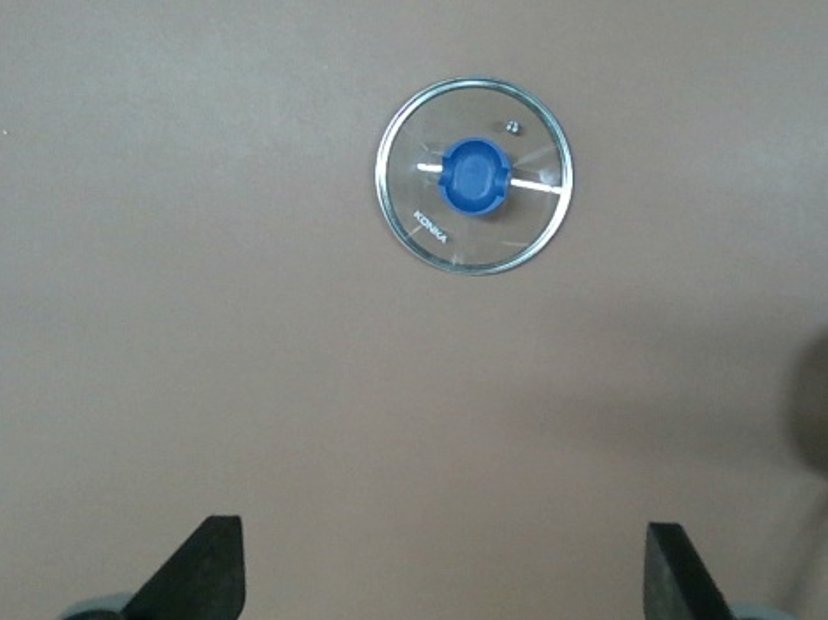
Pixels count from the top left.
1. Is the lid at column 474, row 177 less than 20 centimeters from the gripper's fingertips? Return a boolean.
False
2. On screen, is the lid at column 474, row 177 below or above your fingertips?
Above
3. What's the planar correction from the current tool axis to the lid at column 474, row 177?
Left 0.1 centimeters and up 13.0 centimeters
